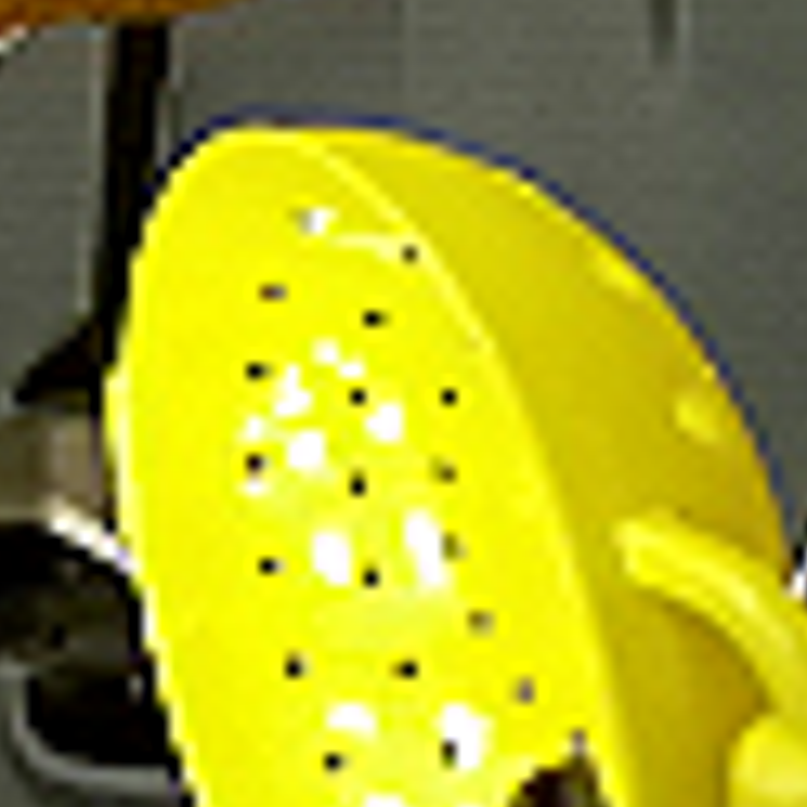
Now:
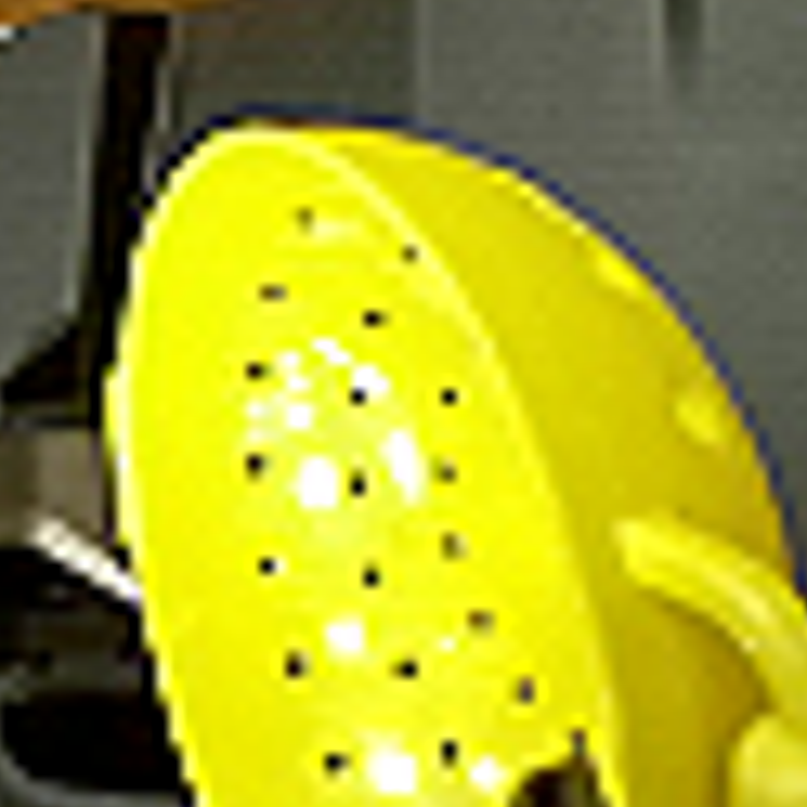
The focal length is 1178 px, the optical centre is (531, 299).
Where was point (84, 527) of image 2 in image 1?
[102, 513]
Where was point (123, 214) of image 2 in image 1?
[129, 216]
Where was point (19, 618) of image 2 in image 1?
[33, 594]
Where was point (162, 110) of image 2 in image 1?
[163, 113]
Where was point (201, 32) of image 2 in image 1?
[200, 37]
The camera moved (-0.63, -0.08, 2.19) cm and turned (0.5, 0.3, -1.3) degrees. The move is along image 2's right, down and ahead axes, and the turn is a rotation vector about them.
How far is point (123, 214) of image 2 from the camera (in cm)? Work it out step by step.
In image 1: (129, 216)
Lens distortion: small
Without the rotation = (129, 216) rotated by (-0.5, -0.3, 1.3) degrees = (124, 217)
Shift in y = 217 - 214 = 3 px, too small to triangulate
Depth ~ 62.9 cm
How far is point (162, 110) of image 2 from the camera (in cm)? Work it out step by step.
In image 1: (163, 113)
Lens distortion: small
Without the rotation = (163, 113) rotated by (-0.5, -0.3, 1.3) degrees = (161, 115)
Shift in y = 115 - 110 = 5 px, too small to triangulate
Depth ~ 66.7 cm
